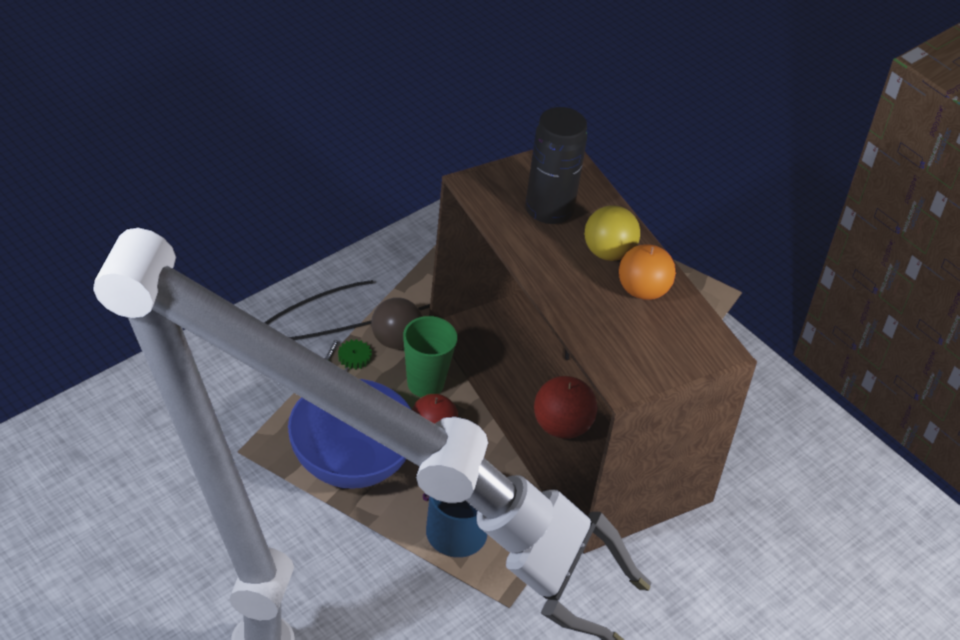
**Find the distance between the ball at pixel (612,232) and the camera.**
1.98m.

**Camera-to-gear at pixel (354,354) range?**
2.24m.

**For this image, determine the depth of the spot at (427,348).**
2.22m.

**Along the viewing direction, how far away is the spot at (252,586)?**
1.79m.

**Is the spot at (277,628) more than 4m from where the picture was taken?**
Nope.

